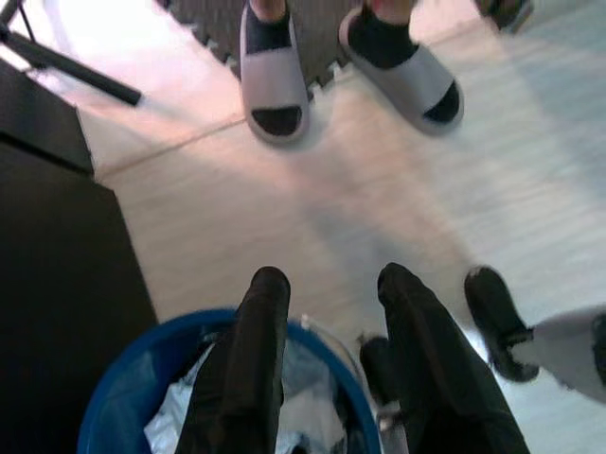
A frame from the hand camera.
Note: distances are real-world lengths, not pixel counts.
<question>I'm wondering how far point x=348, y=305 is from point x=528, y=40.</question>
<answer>56.7 cm</answer>
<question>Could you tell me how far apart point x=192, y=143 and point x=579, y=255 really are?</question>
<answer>68.2 cm</answer>
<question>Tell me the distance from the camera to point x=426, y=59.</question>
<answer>61.5 cm</answer>
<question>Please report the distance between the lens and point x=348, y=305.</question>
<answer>63.7 cm</answer>
